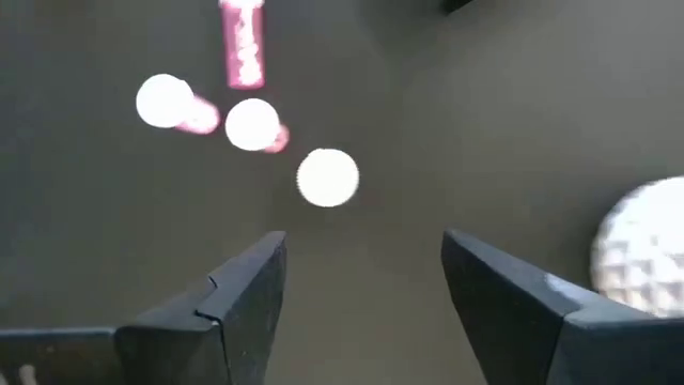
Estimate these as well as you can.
Distance of point (x=215, y=112) from the lens?
=> It's roughly 24.6 cm from the lens.
Less than 46 cm from the camera: is that where point (x=296, y=47) is?
=> Yep.
point (x=192, y=271) or point (x=468, y=294) nearer to camera
=> Pretty sure it's point (x=468, y=294).
the depth at point (x=343, y=309)?
=> I'd say 25.3 cm.
Straight-line distance, point (x=343, y=309) to point (x=484, y=116)?
=> approx 17.3 cm
How far from the camera would you say point (x=484, y=116) is?
=> The depth is 25.0 cm.
Could you tell me how far apart point (x=215, y=112) and point (x=192, y=271) really are?
=> approx 11.5 cm
